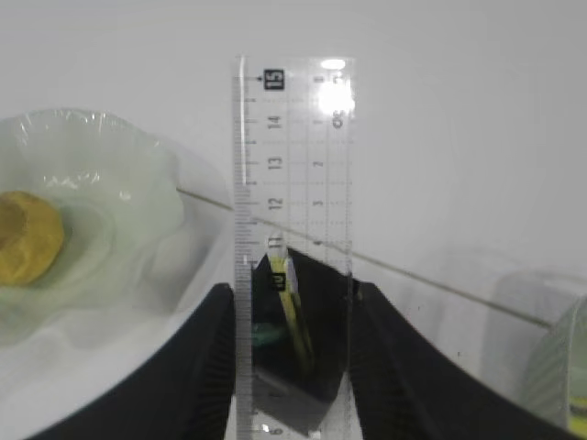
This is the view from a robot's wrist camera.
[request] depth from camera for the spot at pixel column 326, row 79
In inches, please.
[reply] 4.9 in, roughly.
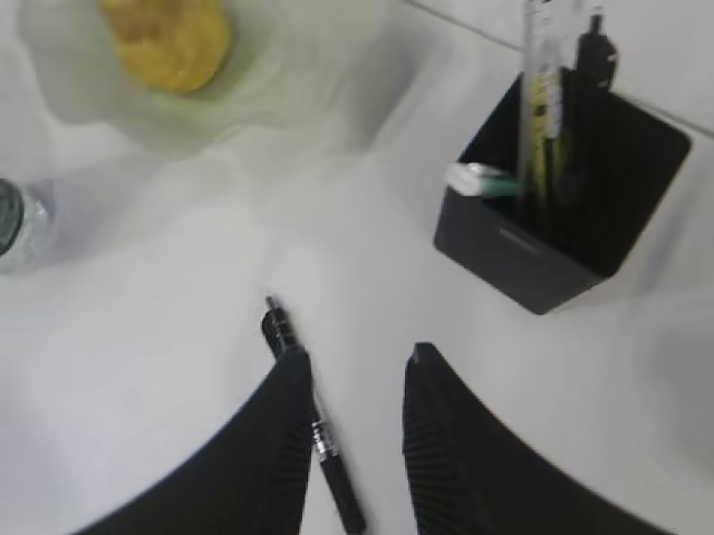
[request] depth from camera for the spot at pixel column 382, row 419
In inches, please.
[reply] 11.7 in, roughly.
